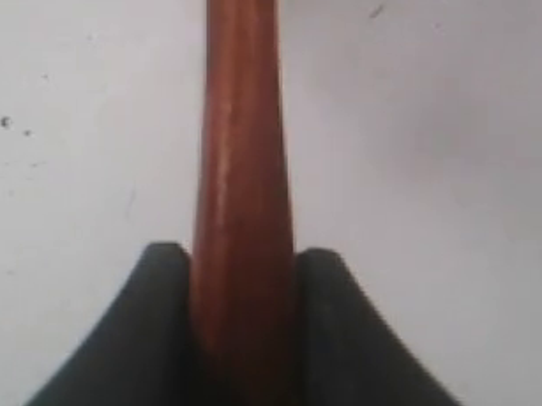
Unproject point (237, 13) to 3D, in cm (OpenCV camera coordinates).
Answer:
(-0.4, -2.3, 10.2)

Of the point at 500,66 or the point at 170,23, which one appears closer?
the point at 170,23

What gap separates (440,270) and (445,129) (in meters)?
0.049

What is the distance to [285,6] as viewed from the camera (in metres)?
0.232

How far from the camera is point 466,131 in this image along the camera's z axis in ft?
0.895

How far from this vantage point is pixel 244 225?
4.06 inches

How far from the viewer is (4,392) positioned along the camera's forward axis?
0.242 metres

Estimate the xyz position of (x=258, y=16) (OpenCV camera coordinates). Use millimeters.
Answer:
(-1, -22, 102)

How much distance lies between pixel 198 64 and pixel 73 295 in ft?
0.236

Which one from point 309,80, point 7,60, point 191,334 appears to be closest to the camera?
point 191,334

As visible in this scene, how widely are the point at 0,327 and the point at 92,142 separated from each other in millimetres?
56

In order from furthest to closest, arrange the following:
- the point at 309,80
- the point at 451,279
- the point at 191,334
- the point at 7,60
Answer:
the point at 451,279 → the point at 309,80 → the point at 7,60 → the point at 191,334

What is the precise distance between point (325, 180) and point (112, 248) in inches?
2.58

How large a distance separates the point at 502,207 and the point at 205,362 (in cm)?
20.3

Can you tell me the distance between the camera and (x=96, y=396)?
8.4 cm

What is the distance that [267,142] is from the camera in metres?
0.104

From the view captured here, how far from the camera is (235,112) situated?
0.335 ft

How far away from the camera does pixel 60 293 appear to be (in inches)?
9.37

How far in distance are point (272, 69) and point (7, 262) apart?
0.146 meters

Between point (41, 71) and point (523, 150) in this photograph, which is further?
point (523, 150)

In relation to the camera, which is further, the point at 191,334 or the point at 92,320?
the point at 92,320

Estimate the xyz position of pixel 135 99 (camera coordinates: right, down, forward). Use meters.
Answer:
(-0.036, -0.027, 0.225)

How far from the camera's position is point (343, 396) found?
3.39 inches
